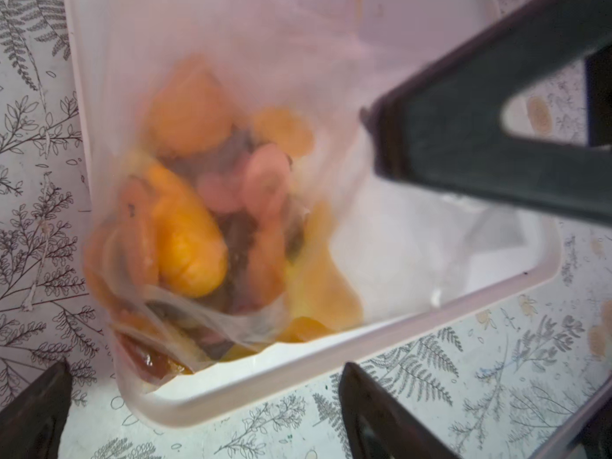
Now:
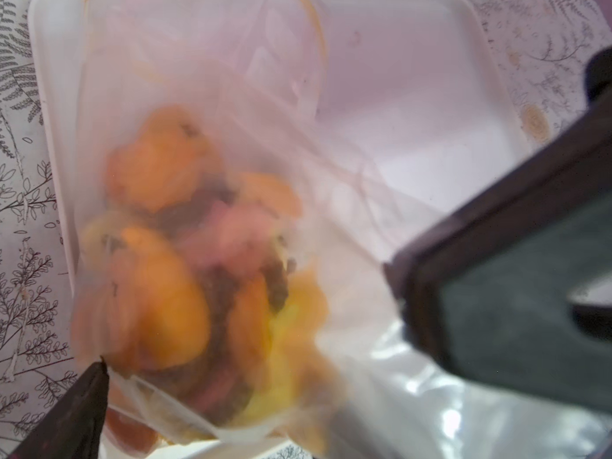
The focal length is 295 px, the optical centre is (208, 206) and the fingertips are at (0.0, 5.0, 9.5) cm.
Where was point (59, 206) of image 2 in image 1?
[84, 143]
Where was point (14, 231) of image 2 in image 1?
[36, 164]
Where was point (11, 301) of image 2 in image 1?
[31, 233]
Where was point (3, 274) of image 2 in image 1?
[23, 206]
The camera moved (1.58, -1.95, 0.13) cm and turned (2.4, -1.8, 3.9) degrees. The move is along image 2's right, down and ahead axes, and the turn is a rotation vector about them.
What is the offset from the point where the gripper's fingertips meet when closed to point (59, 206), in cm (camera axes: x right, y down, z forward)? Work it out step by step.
In image 1: (84, 143)
Lens distortion: small, but non-square pixels can throw off triangulation
Depth by eye: about 15.3 cm
Right of the camera = (x - centre x) * depth / focal length = (59 - 208) * 15.3 / 295 = -7.7 cm
Down from the camera = (y - centre y) * depth / focal length = (206 - 206) * 15.3 / 295 = 0.0 cm
From the fingertips = (right, down, depth) - fingertips = (-7.7, 0.0, 15.3) - (0.0, 5.0, 9.5) = (-7.7, -5.0, 5.8) cm
Between the fingers? no
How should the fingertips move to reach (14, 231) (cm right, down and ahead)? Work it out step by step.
In image 1: (36, 164)
Lens distortion: small, but non-square pixels can throw off triangulation
Depth by eye: about 14.9 cm
Right of the camera = (x - centre x) * depth / focal length = (14 - 208) * 14.9 / 295 = -9.8 cm
Down from the camera = (y - centre y) * depth / focal length = (231 - 206) * 14.9 / 295 = 1.3 cm
From the fingertips = (right, down, depth) - fingertips = (-9.8, 1.3, 14.9) - (0.0, 5.0, 9.5) = (-9.8, -3.7, 5.4) cm
Between the fingers? no
